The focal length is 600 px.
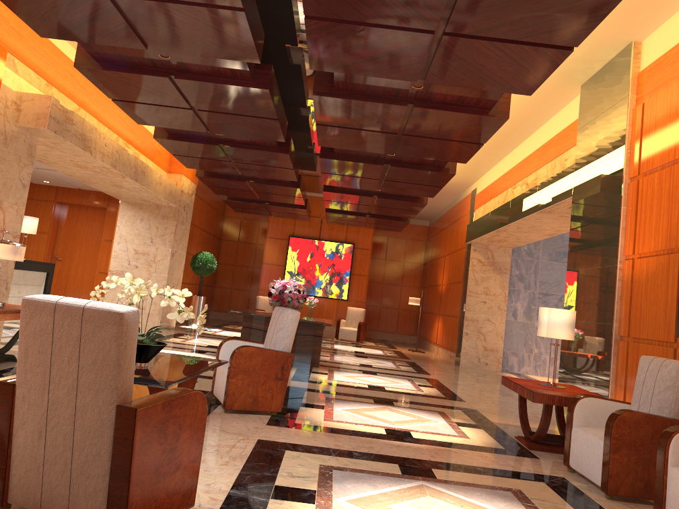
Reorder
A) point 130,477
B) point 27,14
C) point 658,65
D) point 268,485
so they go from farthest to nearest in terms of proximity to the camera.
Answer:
1. point 658,65
2. point 27,14
3. point 268,485
4. point 130,477

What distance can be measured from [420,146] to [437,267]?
960 cm

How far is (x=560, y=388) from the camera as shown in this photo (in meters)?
5.61

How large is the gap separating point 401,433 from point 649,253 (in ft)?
9.33

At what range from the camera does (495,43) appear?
4.72 meters

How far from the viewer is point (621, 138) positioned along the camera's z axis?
6.24m

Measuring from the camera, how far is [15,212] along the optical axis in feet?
24.5

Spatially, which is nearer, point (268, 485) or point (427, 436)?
point (268, 485)

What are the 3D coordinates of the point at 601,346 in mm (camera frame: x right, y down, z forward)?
(2702, 947, 6186)

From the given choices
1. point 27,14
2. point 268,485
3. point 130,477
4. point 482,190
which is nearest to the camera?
point 130,477

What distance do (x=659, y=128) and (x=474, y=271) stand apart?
7.88 m

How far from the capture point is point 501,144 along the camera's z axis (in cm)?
1052

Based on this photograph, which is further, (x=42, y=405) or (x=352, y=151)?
(x=352, y=151)

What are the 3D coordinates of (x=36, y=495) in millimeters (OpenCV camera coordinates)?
(-1281, 1017, 2561)

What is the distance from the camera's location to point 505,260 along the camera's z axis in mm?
13325

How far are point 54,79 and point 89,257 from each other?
25.7ft

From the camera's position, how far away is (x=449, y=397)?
26.6 ft

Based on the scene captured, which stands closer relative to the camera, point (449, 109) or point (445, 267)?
point (449, 109)

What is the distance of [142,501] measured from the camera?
97.6 inches

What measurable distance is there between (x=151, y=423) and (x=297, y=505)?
110 cm

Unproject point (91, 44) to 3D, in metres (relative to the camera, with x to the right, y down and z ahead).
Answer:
(-2.54, -2.15, 6.01)

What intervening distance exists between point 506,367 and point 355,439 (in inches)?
360

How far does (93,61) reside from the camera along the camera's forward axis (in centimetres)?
647
